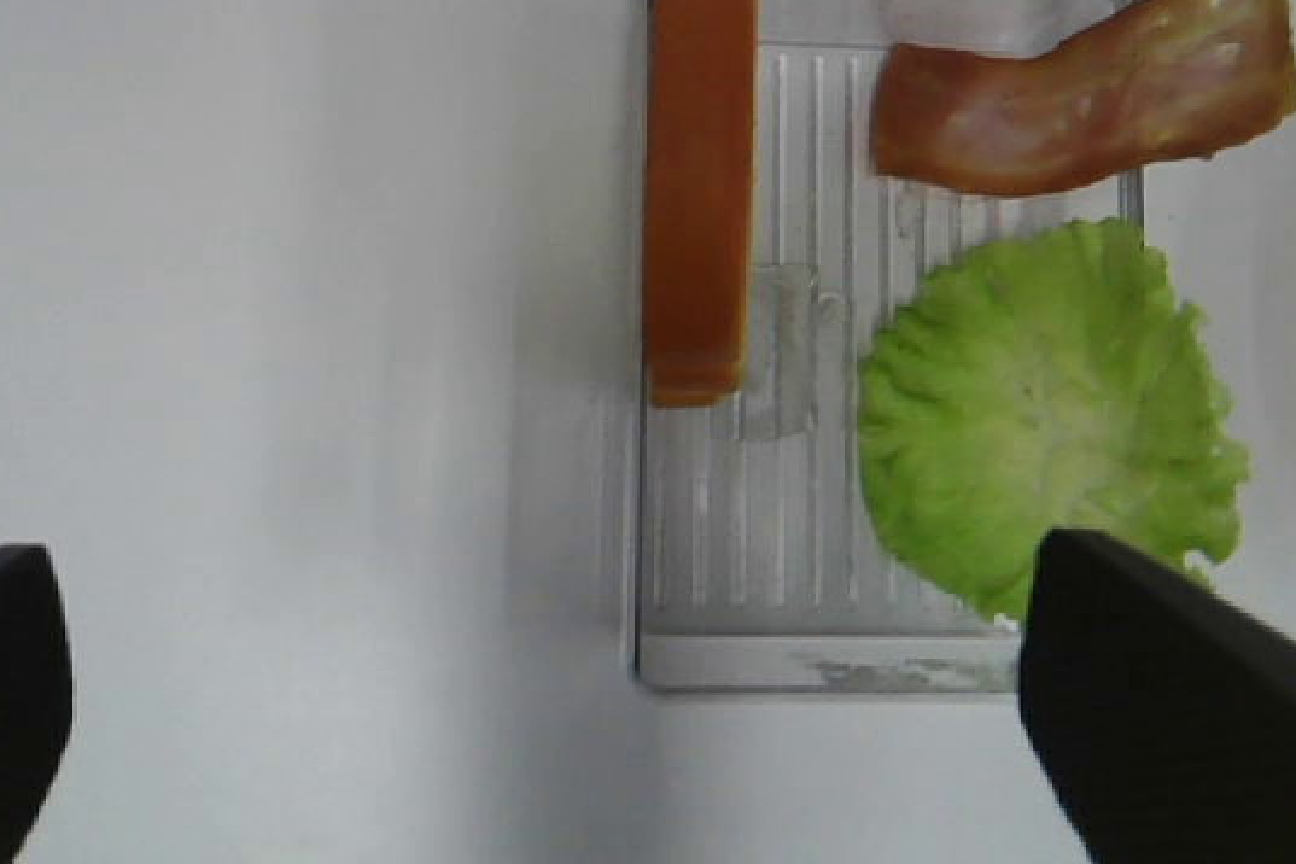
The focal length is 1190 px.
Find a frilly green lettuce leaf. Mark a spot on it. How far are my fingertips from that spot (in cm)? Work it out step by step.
Where the fingertips would meet: pixel (544, 622), depth ≈ 12.1 cm
Frilly green lettuce leaf: pixel (1041, 392), depth ≈ 33.7 cm
Forward = object depth - fingertip depth = 33.7 - 12.1 = 21.6 cm
Right of the fingertips ≈ 14.0 cm
Down from the fingertips ≈ -0.8 cm
Straight-line distance = √(forward² + right² + down²) = √(21.6² + 14.0² + (-0.8)²) = 25.8 cm
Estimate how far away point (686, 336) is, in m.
0.237
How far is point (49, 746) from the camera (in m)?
0.116
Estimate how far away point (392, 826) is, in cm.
32.0
